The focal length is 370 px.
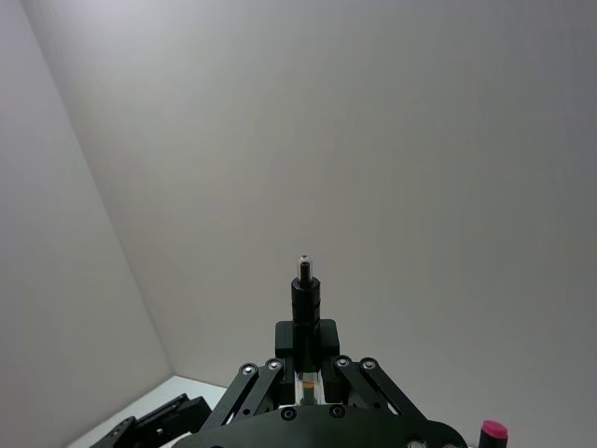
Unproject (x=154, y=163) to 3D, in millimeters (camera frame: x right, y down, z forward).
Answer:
(-244, -104, 631)

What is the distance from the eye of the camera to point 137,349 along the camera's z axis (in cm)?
80.2

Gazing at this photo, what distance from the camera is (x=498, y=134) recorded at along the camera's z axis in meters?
0.291

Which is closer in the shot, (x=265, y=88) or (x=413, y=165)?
(x=413, y=165)

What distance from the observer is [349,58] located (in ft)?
1.140

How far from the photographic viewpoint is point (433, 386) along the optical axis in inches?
16.68

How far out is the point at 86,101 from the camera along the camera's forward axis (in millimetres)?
706

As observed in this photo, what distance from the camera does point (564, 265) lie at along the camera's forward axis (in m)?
0.294

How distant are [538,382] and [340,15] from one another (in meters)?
0.390

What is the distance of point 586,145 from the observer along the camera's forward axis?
0.849 feet

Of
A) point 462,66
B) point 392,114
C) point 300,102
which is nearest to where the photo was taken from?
point 462,66

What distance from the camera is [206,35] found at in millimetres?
450

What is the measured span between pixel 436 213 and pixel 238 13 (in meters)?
0.308

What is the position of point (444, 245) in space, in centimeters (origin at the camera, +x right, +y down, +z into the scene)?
(14.3, 2.0, 35.5)

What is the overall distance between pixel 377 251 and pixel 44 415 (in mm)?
678

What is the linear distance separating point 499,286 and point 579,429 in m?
0.150

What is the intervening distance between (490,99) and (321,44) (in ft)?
0.549

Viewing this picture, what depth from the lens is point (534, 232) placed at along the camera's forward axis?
0.299 meters

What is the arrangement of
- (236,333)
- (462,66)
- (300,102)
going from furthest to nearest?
(236,333), (300,102), (462,66)

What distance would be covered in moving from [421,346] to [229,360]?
16.60 inches

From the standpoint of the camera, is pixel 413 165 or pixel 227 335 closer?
pixel 413 165

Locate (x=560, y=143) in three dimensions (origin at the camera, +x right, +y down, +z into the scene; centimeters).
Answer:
(19.4, -6.0, 26.8)

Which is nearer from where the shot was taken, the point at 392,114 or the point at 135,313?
the point at 392,114
